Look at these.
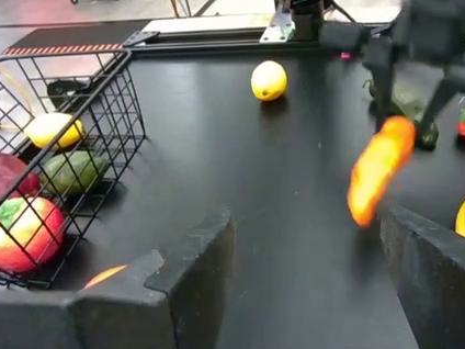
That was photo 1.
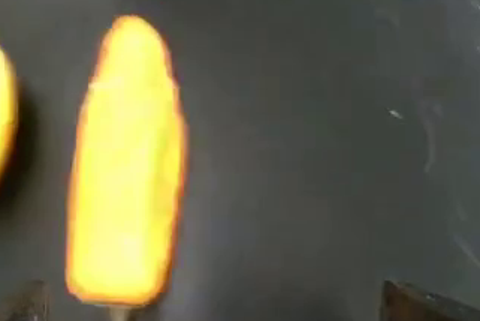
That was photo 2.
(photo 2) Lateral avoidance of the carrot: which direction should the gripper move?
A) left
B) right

B) right

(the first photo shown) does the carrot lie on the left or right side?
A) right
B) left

A) right

